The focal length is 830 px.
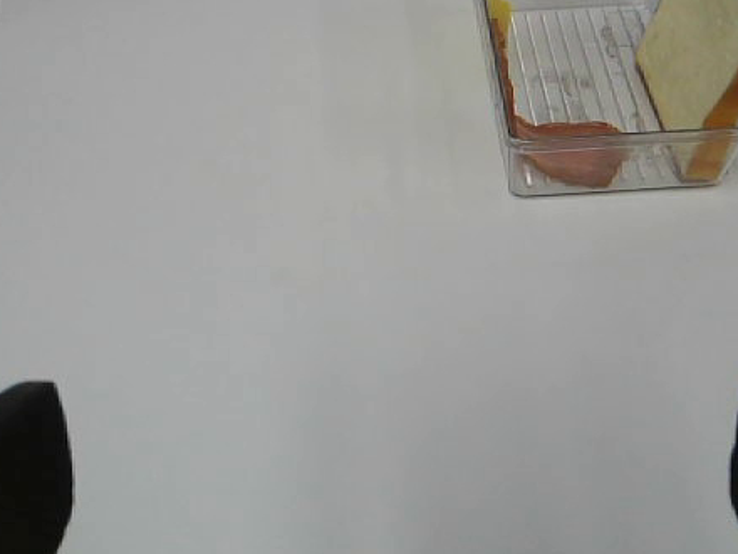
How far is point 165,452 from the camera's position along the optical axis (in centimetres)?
39.0

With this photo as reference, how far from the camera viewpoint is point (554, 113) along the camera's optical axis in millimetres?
511

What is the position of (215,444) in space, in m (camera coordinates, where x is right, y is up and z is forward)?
(-0.070, -0.076, 0.392)

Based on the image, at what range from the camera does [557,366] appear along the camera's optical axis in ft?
1.329

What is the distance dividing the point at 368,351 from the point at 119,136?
0.724 feet

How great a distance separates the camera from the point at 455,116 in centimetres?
51.3

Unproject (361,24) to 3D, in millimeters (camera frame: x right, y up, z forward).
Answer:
(-5, 177, 571)

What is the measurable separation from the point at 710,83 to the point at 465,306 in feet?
0.588

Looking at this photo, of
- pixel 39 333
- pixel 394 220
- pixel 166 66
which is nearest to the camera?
pixel 39 333

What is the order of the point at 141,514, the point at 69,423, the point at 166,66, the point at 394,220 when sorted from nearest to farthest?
the point at 141,514
the point at 69,423
the point at 394,220
the point at 166,66

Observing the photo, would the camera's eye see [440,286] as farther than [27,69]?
No

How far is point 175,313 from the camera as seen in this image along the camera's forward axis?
1.429 ft

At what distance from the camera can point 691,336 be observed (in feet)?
1.349

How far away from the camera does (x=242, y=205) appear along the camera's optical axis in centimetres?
47.7

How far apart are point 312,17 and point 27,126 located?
0.202 metres

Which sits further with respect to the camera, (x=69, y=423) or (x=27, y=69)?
(x=27, y=69)

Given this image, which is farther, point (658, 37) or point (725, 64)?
point (658, 37)

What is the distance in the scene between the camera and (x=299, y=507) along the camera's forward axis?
0.371m

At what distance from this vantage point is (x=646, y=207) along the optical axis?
1.513 ft

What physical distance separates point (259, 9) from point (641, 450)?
39.7 cm

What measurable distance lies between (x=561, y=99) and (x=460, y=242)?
0.441 ft

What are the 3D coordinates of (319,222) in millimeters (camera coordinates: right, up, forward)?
(-28, 31, 467)

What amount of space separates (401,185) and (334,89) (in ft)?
0.312
